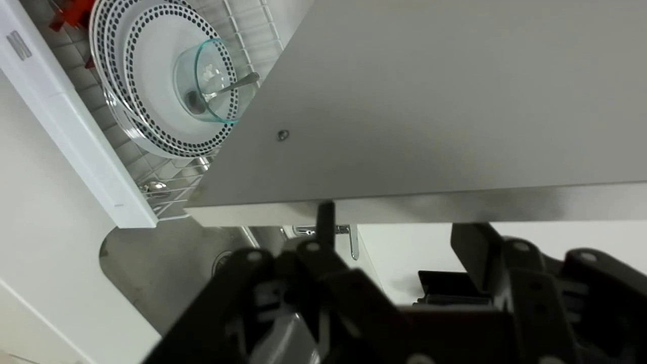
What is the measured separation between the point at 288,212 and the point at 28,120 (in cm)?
54.7

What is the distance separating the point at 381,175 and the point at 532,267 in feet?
0.22

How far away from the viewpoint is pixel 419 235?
3.352ft

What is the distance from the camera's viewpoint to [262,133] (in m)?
0.22

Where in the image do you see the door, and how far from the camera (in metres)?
(429, 101), 0.181 metres

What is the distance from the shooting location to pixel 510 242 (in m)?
0.13

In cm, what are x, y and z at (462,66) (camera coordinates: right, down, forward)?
(7.0, -6.0, 19.1)

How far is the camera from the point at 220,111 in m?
0.74

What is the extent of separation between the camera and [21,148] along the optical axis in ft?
1.70

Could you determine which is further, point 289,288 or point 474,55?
point 474,55

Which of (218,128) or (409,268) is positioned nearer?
(218,128)

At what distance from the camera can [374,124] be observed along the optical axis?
18.5cm

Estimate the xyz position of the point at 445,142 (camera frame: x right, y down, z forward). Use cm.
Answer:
(5.1, -1.7, 15.8)

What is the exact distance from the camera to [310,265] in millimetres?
112

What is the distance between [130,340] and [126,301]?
2.63 inches

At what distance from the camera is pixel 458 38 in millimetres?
210

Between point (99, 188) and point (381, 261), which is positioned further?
point (381, 261)

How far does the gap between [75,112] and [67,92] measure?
1.00 inches
